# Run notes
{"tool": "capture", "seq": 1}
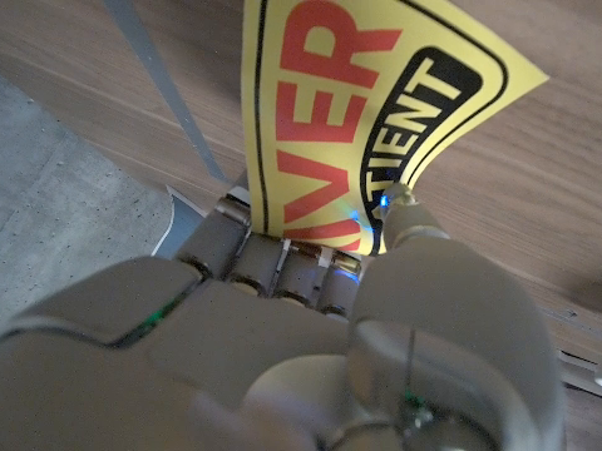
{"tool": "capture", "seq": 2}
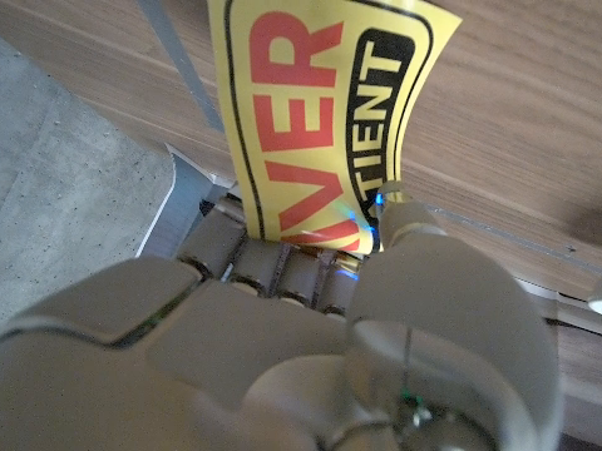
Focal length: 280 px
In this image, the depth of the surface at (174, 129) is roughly 39.7cm.
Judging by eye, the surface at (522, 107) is 13.7cm from the camera.
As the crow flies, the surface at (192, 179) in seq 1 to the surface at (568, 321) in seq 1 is 49.9cm.
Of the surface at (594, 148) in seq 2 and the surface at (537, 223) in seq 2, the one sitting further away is the surface at (537, 223) in seq 2.
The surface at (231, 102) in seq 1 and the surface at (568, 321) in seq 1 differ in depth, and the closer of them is the surface at (231, 102) in seq 1.
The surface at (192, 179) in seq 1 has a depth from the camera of 38.9cm.
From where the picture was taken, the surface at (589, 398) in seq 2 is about 40.5cm away.
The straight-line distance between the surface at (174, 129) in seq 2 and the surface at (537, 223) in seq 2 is 44.3cm.
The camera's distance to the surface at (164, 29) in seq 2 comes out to 19.7cm.
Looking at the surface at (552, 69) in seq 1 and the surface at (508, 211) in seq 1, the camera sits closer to the surface at (552, 69) in seq 1.
